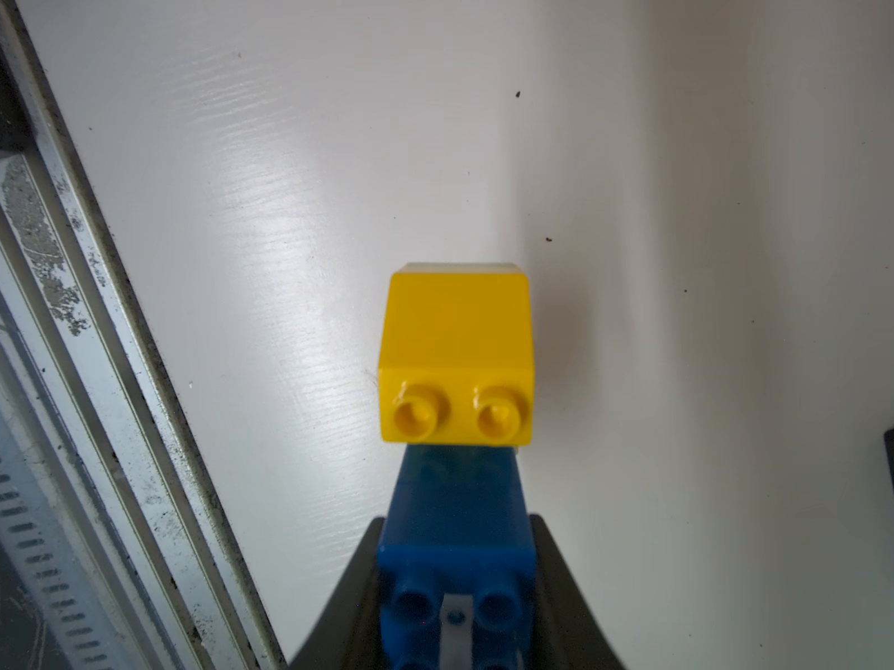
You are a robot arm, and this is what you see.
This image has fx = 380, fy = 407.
<question>Suppose the photo is turned upside down. Does the blue brick at (456, 536) end up nearer the top than the yellow brick at (456, 345)?</question>
<answer>yes</answer>
<question>Discarding the one that sits higher in the picture, which of the yellow brick at (456, 345) or the blue brick at (456, 536) is kept?</question>
<answer>the blue brick</answer>
